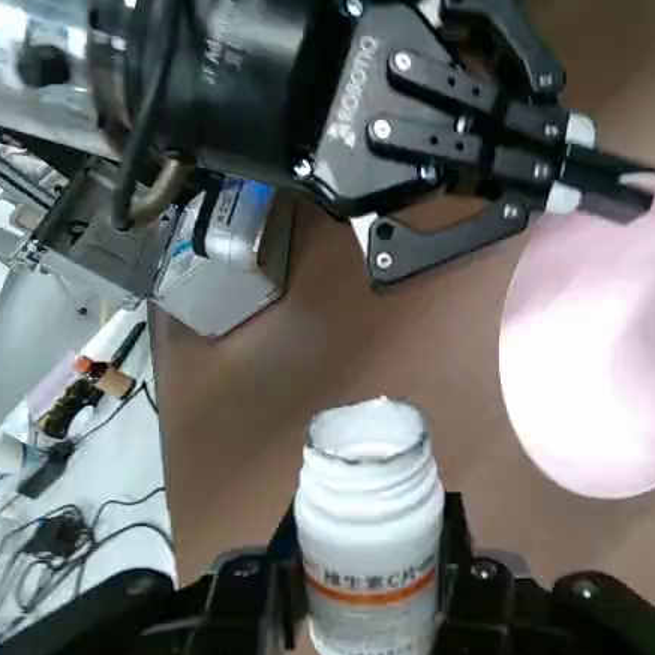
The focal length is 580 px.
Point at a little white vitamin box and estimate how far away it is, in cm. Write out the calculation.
Pixel: (369, 541)
Opposite edges: (297, 536), (441, 536)
Apparent span = 441 - 297 = 144 px
Physical span ≈ 3.1 cm
Distance from the camera = focal length × physical span / apparent span = 580 × 3.1 / 144 = 12.5 cm
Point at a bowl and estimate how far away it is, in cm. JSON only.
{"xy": [643, 361], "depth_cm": 23.5}
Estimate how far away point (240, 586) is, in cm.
10.3
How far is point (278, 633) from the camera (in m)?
0.109
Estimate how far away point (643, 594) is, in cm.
34.6
